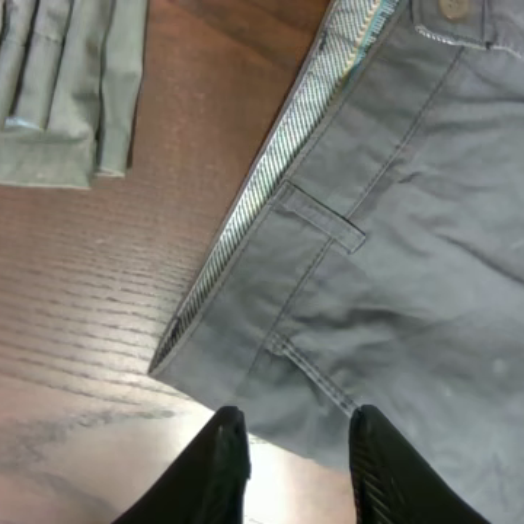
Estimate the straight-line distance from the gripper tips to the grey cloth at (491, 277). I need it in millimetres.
195
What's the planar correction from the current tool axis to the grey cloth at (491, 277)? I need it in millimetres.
105 right, then 49 down
